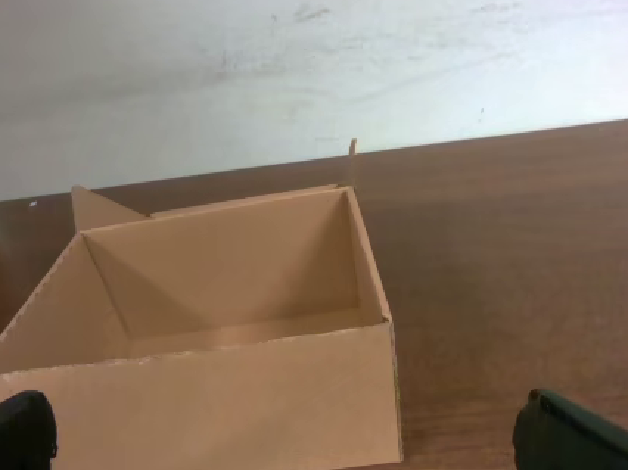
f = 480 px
Prompt: Work out how far left or right the box at pixel (x=198, y=336) is from the claw.
Response: 7.4 centimeters to the left

Prompt: Report the depth value at the box at pixel (x=198, y=336).
Response: 37.2 centimeters

